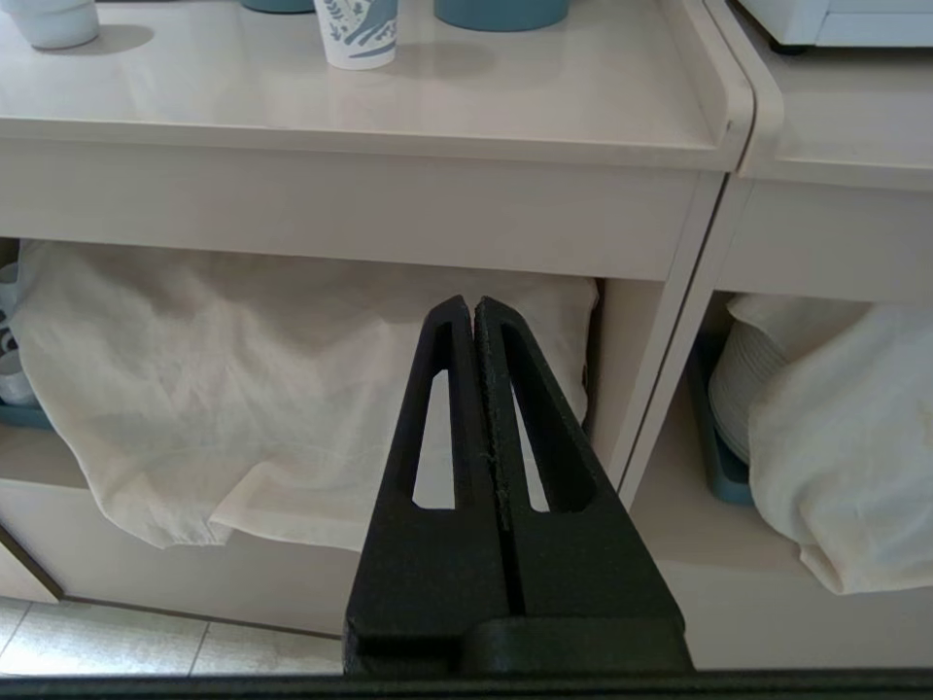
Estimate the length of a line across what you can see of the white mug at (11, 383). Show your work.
Actual size ≈ 6.9 cm
Edge pixels: (1, 356), (20, 405)
Apparent size = √((20 - 1)² + (405 - 356)²) = 53 px
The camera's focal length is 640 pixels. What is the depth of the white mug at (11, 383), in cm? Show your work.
Depth = focal length · actual size / apparent size = 640 · 6.9 / 53 = 83.3 cm
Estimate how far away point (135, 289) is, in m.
0.772
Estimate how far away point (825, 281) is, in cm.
43.2
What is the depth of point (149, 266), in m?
0.788
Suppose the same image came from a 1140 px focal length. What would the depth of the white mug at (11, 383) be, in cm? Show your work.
Depth = focal length · actual size / apparent size = 1140 · 6.9 / 53 = 148.4 cm
